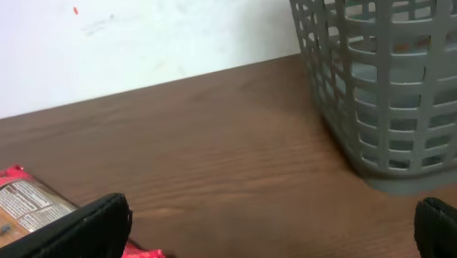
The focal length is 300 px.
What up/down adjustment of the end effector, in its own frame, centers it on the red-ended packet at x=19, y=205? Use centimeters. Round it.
It's 15 centimeters down.
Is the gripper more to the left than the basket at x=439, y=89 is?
Yes.
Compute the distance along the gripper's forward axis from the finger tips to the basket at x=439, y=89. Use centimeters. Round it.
About 12 centimeters along the axis.
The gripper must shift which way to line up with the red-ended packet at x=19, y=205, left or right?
Left for the red-ended packet at x=19, y=205.
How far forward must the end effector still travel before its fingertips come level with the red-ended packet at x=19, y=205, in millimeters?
Roughly 155 millimeters.
